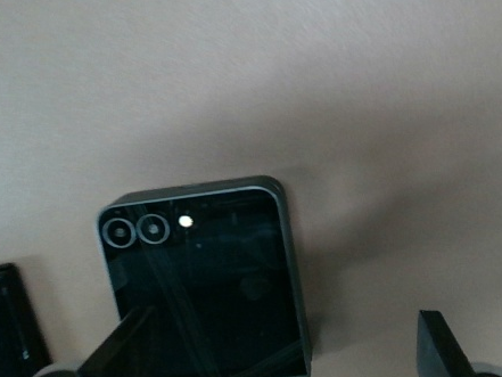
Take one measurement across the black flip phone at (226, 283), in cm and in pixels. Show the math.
Real size ≈ 7.0 cm
Opposite edges: (116, 302), (296, 272)
Size in the image = sqrt((296 - 116)^2 + (302 - 272)^2) = 182 px
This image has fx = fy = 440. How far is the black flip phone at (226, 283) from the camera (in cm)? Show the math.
Depth = focal length * real size / size in the image = 440 * 7.0 / 182 = 16.9 cm
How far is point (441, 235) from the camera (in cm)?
17.6
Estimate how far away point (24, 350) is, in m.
0.18
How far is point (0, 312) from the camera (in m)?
0.18
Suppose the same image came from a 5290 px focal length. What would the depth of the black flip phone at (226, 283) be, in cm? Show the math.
Depth = focal length * real size / size in the image = 5290 * 7.0 / 182 = 203.5 cm
